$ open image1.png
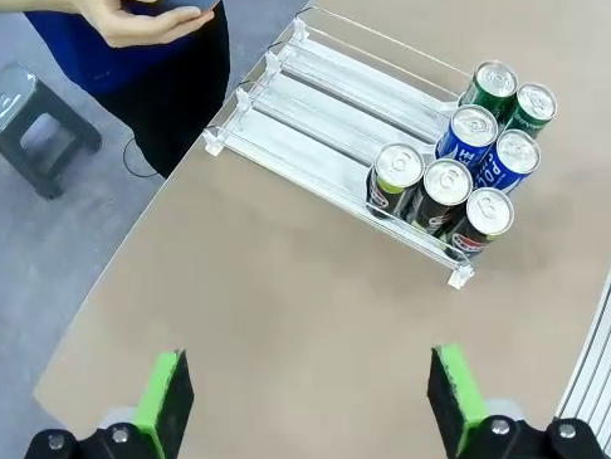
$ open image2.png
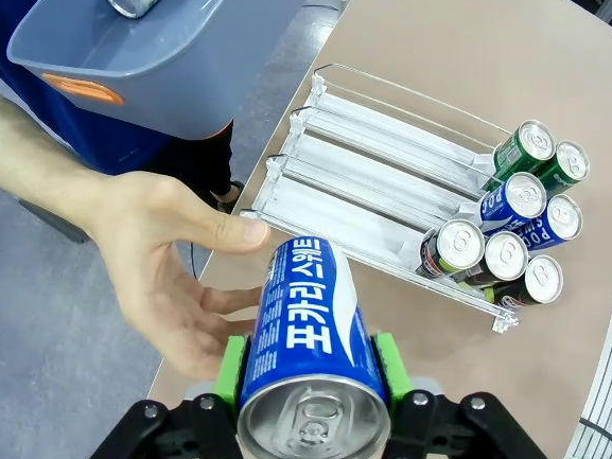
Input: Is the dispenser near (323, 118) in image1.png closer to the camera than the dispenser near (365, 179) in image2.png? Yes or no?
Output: No
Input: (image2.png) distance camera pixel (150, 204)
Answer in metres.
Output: Roughly 0.20 m
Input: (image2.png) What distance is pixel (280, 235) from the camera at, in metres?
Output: Roughly 0.49 m
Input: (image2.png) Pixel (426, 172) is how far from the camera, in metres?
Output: Roughly 0.51 m
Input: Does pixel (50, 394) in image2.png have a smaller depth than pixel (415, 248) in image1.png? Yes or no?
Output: No
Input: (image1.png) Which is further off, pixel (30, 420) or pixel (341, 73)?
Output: Pixel (30, 420)
